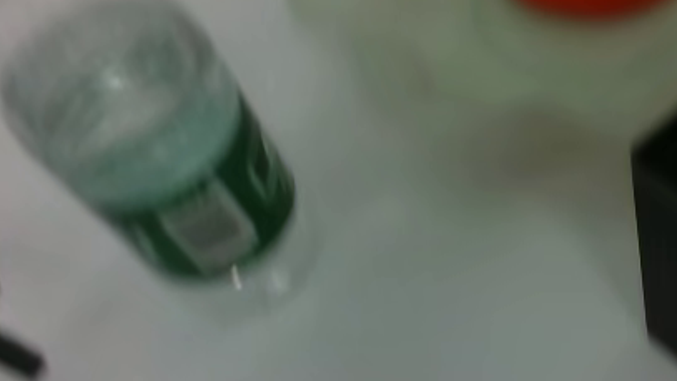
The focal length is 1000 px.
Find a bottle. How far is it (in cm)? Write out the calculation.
Pixel: (110, 84)
Edge pixels: (29, 150), (176, 3)
Span in the image = √((176 - 29)² + (150 - 3)²) = 208 px
True span ≈ 5.8 cm
Depth = focal length · true span / span in the image = 1000 · 5.8 / 208 = 27.9 cm
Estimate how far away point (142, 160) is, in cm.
27.9
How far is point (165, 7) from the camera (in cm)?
28.9
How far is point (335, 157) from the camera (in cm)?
39.6
